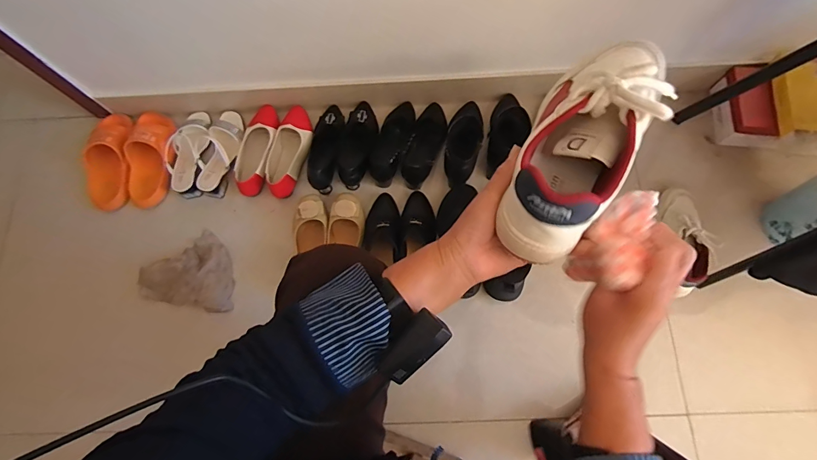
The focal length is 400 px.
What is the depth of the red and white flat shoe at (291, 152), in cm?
100.9
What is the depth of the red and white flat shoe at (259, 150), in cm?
100.5
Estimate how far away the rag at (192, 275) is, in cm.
96.1
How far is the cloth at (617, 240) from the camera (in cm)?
36.3
